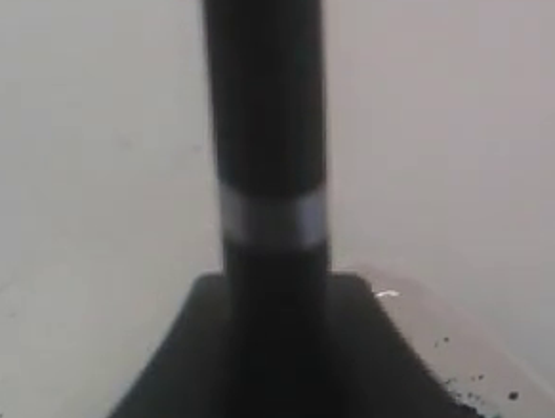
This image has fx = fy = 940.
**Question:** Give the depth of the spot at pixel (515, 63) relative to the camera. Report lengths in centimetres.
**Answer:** 44.4

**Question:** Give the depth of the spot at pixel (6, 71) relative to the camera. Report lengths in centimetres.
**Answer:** 42.1

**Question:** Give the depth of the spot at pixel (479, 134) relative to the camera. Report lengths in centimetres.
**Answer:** 41.9

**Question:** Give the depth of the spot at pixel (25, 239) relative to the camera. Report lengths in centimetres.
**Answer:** 37.5

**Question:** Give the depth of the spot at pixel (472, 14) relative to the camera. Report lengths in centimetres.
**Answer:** 46.0

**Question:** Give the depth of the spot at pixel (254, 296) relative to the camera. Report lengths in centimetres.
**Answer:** 9.7

